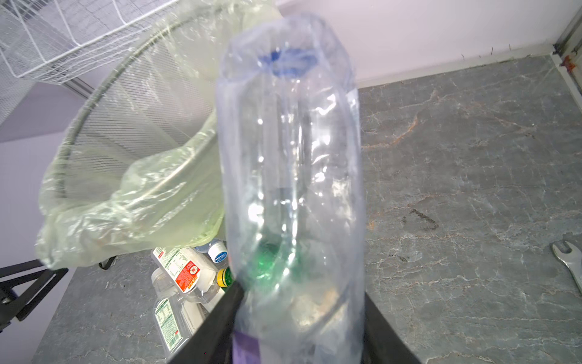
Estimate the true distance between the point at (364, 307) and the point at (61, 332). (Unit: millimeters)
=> About 802 mm.
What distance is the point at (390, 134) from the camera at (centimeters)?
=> About 40.9 cm.
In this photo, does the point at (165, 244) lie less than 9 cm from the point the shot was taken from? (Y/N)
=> N.
